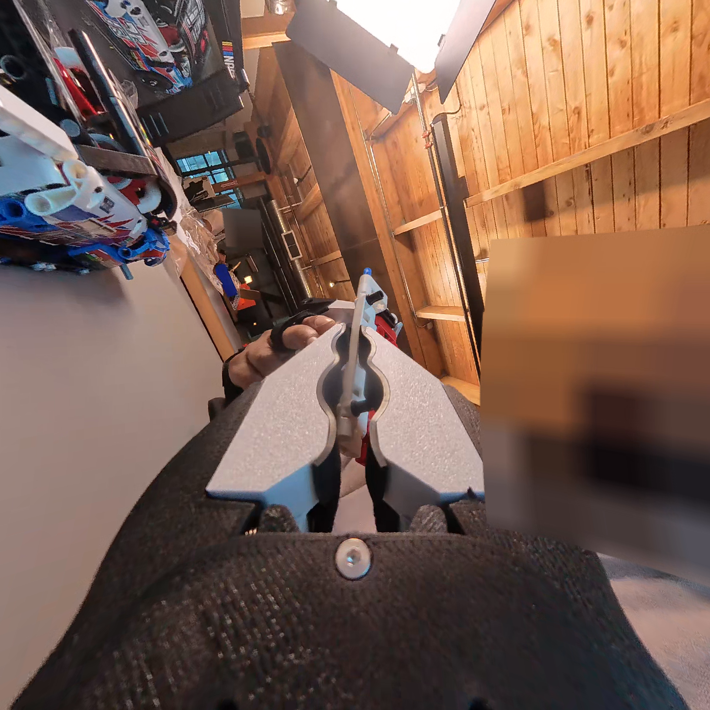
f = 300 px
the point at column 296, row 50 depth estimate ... 350.1 centimeters
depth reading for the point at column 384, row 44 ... 51.1 centimeters
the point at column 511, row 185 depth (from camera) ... 245.1 centimeters
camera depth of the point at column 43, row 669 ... 4.2 centimeters
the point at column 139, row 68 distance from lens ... 46.0 centimeters
